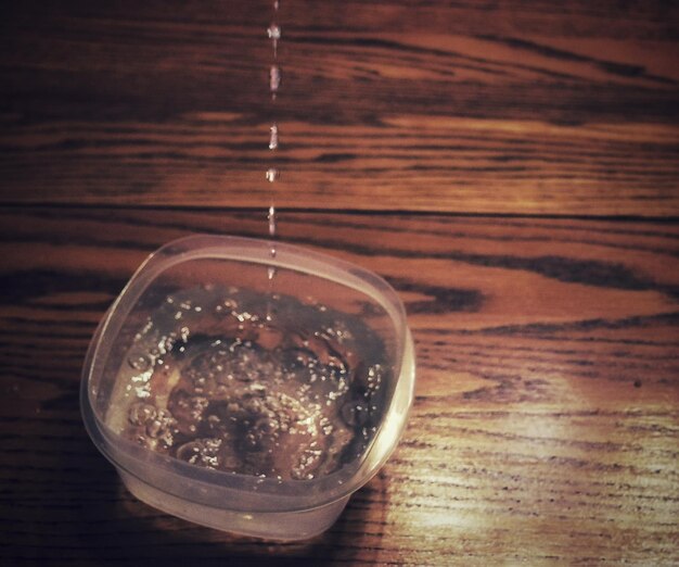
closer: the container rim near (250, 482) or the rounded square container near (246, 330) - the container rim
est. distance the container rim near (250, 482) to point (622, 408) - 20.1 cm
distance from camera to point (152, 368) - 63.6 cm
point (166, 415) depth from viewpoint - 62.0 cm
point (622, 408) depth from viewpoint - 64.1 cm
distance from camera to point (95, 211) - 71.6 cm
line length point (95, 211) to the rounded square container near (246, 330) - 12.0 cm
